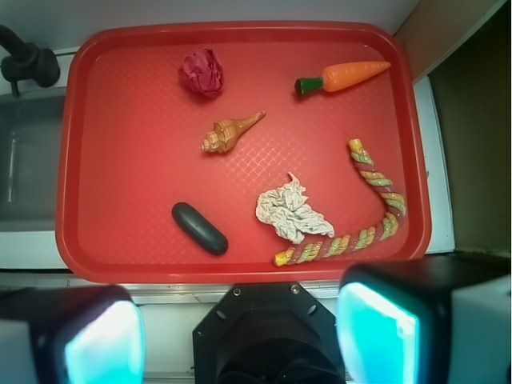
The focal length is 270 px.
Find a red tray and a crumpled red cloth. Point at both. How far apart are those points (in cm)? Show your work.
Red tray: at (80, 168), depth ≈ 29.1 cm
Crumpled red cloth: at (202, 71), depth ≈ 27.2 cm
Gap across the image ≈ 17.2 cm
Depth gap = 29.1 − 27.2 = 1.9 cm
Straight-line distance = √(gap across the image² + depth gap²) = √(17.2² + 1.9²) = 17.3 cm
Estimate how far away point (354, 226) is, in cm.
28.6
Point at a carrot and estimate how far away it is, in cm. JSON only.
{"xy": [345, 77], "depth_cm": 29.3}
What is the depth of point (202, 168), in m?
0.29
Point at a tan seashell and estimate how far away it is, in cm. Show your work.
Position in the image: (230, 132)
Edges: (222, 120), (239, 137)
Size in the image = √((239 − 222)² + (137 − 120)²) = 24 px
Physical size ≈ 2.6 cm
Distance = focal length × physical size ÷ size in the image = 270 × 2.6 ÷ 24 = 29.2 cm
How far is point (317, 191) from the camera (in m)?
0.29
